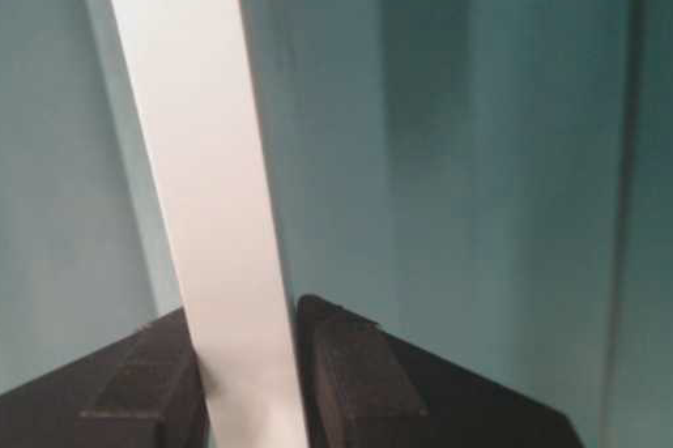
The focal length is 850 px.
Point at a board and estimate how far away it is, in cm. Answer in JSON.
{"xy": [199, 144], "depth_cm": 10.5}
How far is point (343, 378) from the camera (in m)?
0.11
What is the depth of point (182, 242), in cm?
11.1
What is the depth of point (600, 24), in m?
0.30
